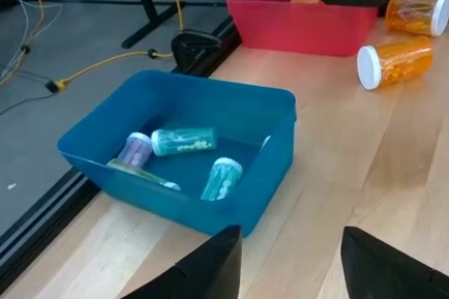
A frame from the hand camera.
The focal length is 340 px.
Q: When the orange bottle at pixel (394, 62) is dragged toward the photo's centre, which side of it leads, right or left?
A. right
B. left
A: B.
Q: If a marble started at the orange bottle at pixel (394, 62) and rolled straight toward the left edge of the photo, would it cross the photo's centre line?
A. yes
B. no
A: A.
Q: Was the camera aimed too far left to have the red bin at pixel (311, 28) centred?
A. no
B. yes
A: B.
